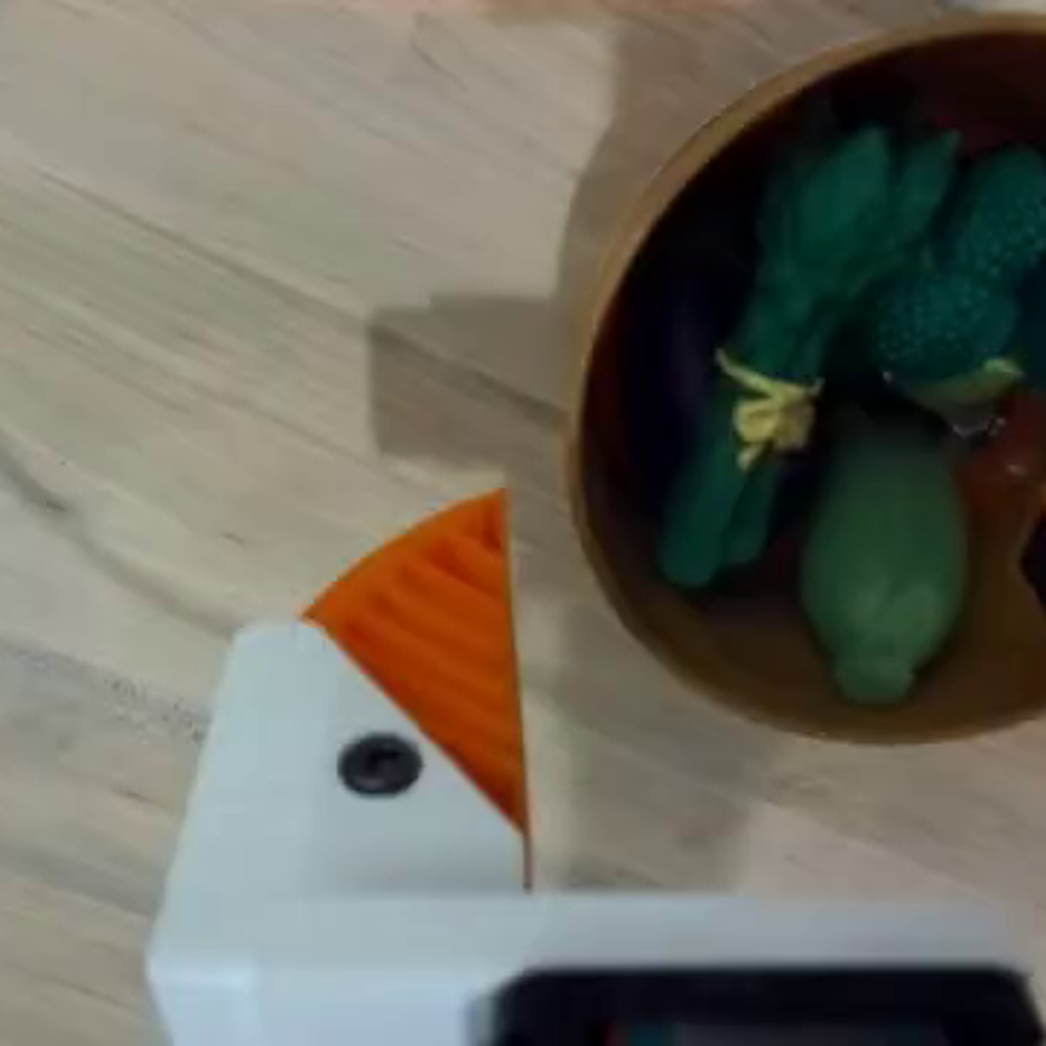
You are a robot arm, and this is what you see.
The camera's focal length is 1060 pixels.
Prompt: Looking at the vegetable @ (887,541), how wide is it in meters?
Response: ~0.034 m.

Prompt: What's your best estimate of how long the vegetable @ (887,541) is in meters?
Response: ~0.065 m.

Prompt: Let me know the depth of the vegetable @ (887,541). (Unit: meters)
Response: ~0.232 m.

